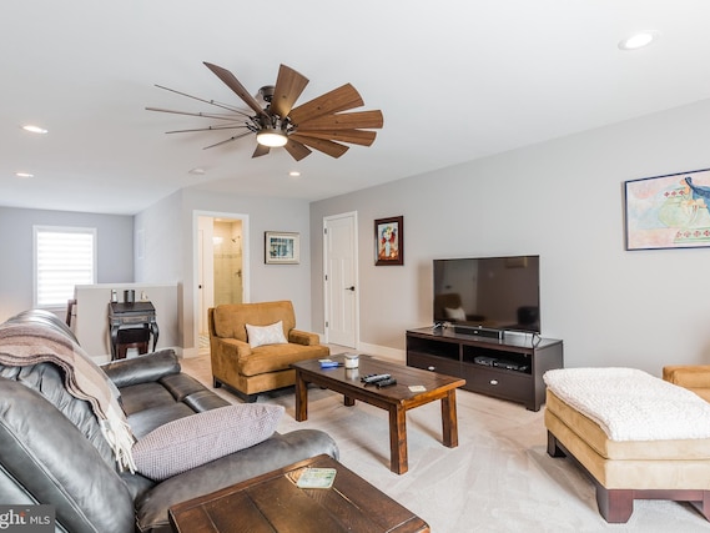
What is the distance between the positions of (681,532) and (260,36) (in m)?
3.04

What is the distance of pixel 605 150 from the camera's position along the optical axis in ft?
10.7

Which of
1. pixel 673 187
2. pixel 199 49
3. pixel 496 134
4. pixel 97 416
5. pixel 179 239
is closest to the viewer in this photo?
pixel 97 416

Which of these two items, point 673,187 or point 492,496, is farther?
point 673,187

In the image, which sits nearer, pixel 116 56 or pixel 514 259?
pixel 116 56

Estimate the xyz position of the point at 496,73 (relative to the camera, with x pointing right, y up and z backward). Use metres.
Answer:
(0.87, 1.19, -2.42)

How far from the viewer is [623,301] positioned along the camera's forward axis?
3.18 metres

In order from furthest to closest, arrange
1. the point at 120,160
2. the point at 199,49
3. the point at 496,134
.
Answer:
the point at 120,160, the point at 496,134, the point at 199,49

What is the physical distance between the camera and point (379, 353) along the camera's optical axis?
5382 millimetres

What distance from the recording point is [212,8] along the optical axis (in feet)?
5.96

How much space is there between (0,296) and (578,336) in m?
8.77

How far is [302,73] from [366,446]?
240 centimetres

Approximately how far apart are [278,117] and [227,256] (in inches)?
221

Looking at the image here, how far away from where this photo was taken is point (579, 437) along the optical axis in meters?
2.02

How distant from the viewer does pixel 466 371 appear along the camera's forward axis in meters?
3.72

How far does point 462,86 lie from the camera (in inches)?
102

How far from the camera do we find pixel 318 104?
7.20ft

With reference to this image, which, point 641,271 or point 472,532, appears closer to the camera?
point 472,532

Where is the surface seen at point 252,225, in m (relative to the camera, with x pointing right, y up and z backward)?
(-1.54, 0.62, -6.09)

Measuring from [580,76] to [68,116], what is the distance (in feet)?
11.8

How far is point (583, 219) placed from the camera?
135 inches

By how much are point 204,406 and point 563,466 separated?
2.07m

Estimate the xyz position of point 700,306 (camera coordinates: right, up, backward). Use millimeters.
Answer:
(2514, -290, -2813)
